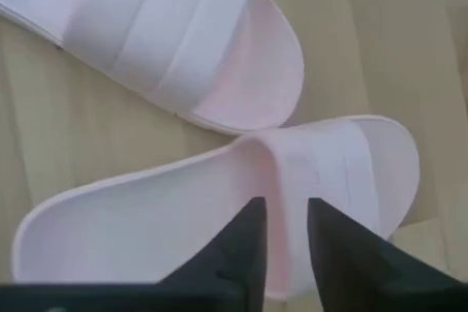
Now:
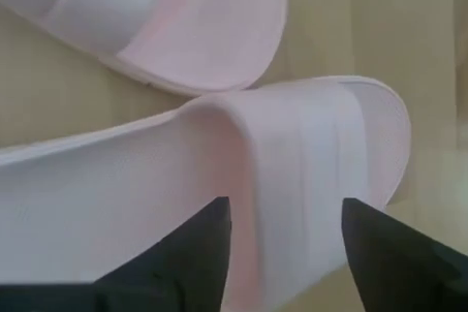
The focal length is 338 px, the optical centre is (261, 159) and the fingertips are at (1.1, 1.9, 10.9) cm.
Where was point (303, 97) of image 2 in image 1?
[319, 129]
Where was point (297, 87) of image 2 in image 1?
[316, 122]
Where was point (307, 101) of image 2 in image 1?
[322, 132]
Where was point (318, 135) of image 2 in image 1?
[331, 160]
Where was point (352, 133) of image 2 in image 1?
[359, 159]
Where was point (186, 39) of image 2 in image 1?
[236, 96]
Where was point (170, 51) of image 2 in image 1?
[226, 105]
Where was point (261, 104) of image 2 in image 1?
[288, 138]
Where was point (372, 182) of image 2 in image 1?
[383, 201]
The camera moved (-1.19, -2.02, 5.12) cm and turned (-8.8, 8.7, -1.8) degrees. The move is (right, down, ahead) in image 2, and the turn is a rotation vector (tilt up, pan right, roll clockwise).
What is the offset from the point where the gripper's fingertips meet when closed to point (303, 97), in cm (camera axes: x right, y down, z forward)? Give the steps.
In image 1: (319, 129)
Lens distortion: small
Corrected for the turn = (319, 129) rotated by (8.8, -8.7, 1.8) degrees = (270, 77)
Shift in x = 270 - 303 = -33 px
Pixels from centre = 270 - 261 = 9 px
Depth = (focal length · move right - pixels from centre · move ahead) / shift = (338 · (-1.19) - 9 · 5.12) / (-33) = (-402.22 - 46.08) / (-33) = -448.3 / (-33) = 13.6 cm
Right of the camera = (x - centre x) · depth / focal length = (303 - 261) · 13.6 / 338 = 1.7 cm
Down from the camera = (y - centre y) · depth / focal length = (97 - 159) · 13.6 / 338 = -2.5 cm
Offset = (right, down, depth) - fingertips = (1.7, -2.5, 13.6) - (1.1, 1.9, 10.9) = (0.6, -4.4, 2.7) cm
If I closed now, would that point be between the fingertips? no
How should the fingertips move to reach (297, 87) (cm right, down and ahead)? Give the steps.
In image 1: (316, 122)
Lens distortion: small
Corrected for the turn = (316, 122) rotated by (8.8, -8.7, 1.8) degrees = (267, 70)
Shift in x = 267 - 297 = -30 px
Pixels from centre = 267 - 261 = 6 px
Depth = (focal length · move right - pixels from centre · move ahead) / shift = (338 · (-1.19) - 6 · 5.12) / (-30) = (-402.22 - 30.72) / (-30) = -432.94 / (-30) = 14.4 cm
Right of the camera = (x - centre x) · depth / focal length = (297 - 261) · 14.4 / 338 = 1.5 cm
Down from the camera = (y - centre y) · depth / focal length = (87 - 159) · 14.4 / 338 = -3.1 cm
Offset = (right, down, depth) - fingertips = (1.5, -3.1, 14.4) - (1.1, 1.9, 10.9) = (0.4, -5.0, 3.5) cm
If I closed now, would that point be between the fingertips? no
